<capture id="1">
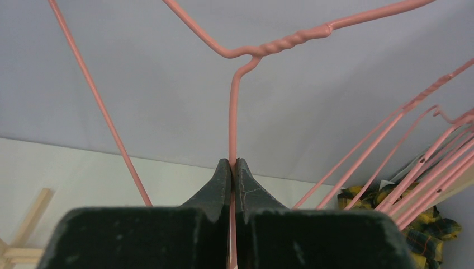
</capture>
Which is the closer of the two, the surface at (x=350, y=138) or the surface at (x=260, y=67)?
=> the surface at (x=260, y=67)
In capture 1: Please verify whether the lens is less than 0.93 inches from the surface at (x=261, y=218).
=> no
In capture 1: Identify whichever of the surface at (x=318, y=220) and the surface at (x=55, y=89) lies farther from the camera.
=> the surface at (x=55, y=89)
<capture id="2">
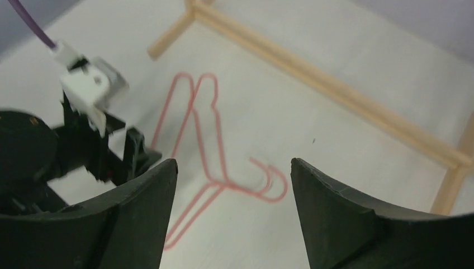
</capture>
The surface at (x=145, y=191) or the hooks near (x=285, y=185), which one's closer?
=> the surface at (x=145, y=191)
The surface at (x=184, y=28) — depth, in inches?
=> 20.6 inches
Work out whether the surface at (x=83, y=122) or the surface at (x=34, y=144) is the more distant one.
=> the surface at (x=83, y=122)
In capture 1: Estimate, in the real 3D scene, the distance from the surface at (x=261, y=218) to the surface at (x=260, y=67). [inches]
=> 18.0 inches
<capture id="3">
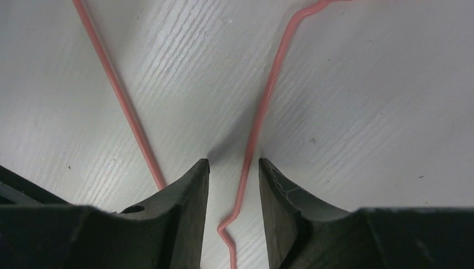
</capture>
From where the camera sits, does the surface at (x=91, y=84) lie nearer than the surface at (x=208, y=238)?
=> yes
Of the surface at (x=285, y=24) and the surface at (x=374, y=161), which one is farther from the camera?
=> the surface at (x=374, y=161)
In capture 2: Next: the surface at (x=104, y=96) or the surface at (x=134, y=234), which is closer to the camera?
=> the surface at (x=134, y=234)
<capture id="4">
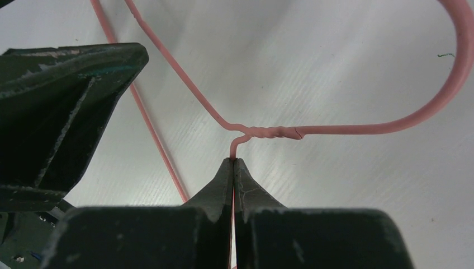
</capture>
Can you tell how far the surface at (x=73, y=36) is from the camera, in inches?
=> 8.3 inches
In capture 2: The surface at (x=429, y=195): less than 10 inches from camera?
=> no
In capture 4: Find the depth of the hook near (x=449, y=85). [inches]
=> 6.2 inches
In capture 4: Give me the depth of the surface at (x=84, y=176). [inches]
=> 10.1 inches
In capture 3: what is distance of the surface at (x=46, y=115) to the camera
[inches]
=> 6.0 inches
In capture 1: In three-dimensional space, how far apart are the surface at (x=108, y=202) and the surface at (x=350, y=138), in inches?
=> 23.7 inches
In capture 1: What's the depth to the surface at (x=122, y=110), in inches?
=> 21.1 inches
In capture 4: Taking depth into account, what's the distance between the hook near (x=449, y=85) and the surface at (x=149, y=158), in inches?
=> 9.4 inches
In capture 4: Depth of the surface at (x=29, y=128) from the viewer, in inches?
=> 3.5 inches
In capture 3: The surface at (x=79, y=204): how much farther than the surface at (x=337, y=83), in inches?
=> 2.3 inches
